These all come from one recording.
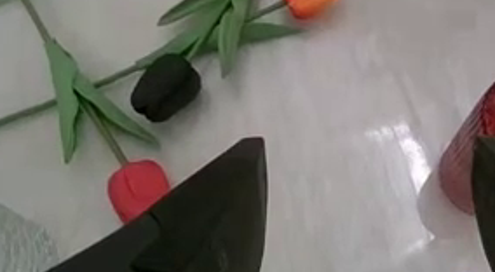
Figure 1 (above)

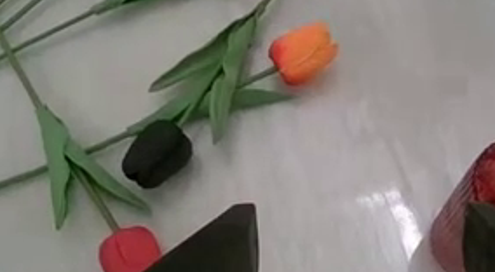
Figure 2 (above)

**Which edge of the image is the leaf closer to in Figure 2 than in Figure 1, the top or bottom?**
bottom

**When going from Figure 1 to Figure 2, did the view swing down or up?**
up

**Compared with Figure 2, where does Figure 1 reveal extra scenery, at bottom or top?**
bottom

